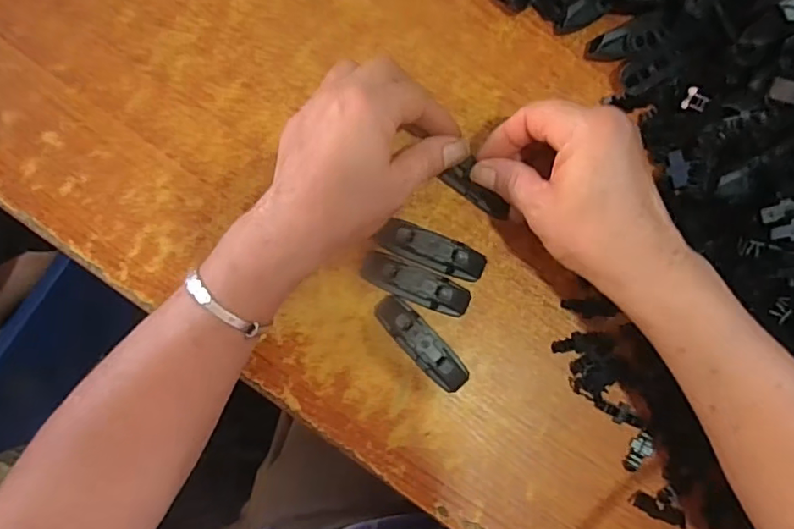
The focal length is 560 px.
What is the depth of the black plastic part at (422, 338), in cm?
36.1
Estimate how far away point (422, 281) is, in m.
0.351
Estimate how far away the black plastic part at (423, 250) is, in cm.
36.3
